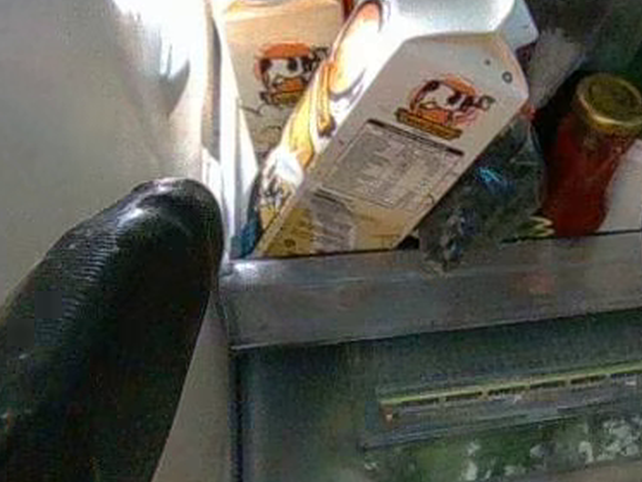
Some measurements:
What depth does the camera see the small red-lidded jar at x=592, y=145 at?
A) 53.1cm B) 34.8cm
B) 34.8cm
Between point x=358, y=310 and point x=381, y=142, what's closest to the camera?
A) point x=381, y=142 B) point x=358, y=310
A) point x=381, y=142
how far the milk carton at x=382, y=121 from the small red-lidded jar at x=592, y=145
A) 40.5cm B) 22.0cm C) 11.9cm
C) 11.9cm
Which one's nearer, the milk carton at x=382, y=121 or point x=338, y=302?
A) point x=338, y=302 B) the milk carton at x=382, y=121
B) the milk carton at x=382, y=121
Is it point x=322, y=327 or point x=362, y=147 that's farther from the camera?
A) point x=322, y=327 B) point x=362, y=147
A) point x=322, y=327
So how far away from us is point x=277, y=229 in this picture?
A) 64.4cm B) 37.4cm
B) 37.4cm
